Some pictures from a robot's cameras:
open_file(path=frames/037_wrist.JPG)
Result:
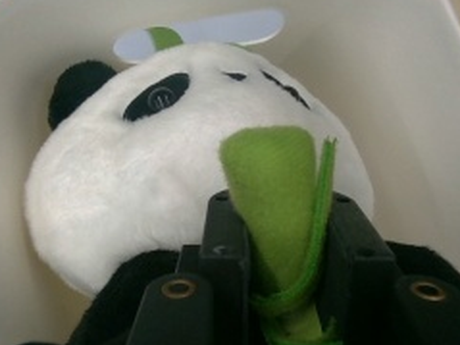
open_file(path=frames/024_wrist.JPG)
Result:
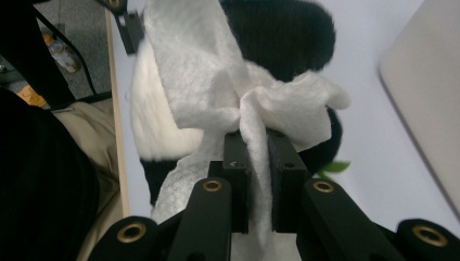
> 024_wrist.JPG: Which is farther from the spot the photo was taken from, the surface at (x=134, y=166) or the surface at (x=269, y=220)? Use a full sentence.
Of the surface at (x=134, y=166) and the surface at (x=269, y=220), the camera is farther from the surface at (x=134, y=166).
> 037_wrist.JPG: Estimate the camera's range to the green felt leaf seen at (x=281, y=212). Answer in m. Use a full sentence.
The scene depth at the green felt leaf seen at (x=281, y=212) is 0.086 m.
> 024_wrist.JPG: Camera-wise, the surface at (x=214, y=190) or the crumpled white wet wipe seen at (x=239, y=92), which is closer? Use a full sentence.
Comparing the surface at (x=214, y=190) and the crumpled white wet wipe seen at (x=239, y=92), the smaller distance from the camera belongs to the surface at (x=214, y=190).
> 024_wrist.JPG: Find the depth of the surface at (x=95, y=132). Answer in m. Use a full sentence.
In camera coordinates, the surface at (x=95, y=132) has a depth of 0.381 m.
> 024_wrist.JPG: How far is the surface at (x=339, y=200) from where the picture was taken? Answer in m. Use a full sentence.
In camera coordinates, the surface at (x=339, y=200) has a depth of 0.064 m.
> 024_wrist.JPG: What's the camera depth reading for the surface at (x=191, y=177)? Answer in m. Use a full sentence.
The surface at (x=191, y=177) lies at roughly 0.103 m from the camera.
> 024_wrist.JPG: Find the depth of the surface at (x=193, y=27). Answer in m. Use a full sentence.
The surface at (x=193, y=27) sits 0.096 m from the camera.
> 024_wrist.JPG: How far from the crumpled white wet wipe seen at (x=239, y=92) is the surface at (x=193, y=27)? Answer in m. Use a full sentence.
From the surface at (x=193, y=27) to the crumpled white wet wipe seen at (x=239, y=92) it is 0.033 m.
